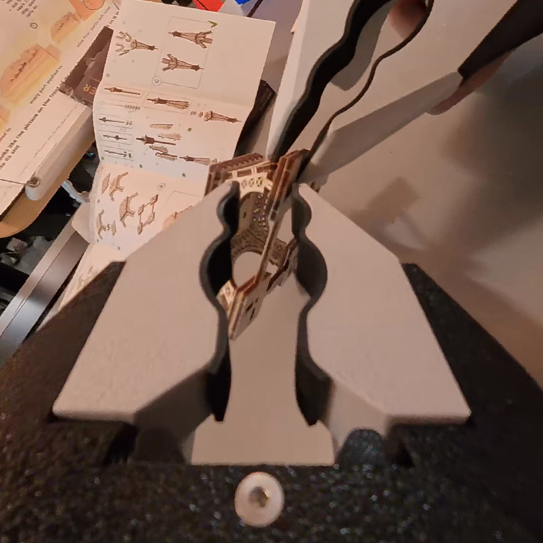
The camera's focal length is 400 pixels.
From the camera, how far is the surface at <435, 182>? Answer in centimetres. Roughly 20.6 cm from the viewpoint.
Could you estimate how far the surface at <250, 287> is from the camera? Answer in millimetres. The depth is 155 mm.
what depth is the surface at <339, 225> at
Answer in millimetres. I'd estimate 109 mm.
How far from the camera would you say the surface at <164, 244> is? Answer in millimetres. I'd say 101 mm.
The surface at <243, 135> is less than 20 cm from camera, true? No
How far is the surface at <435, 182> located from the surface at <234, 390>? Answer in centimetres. About 15.8 cm, straight-line.
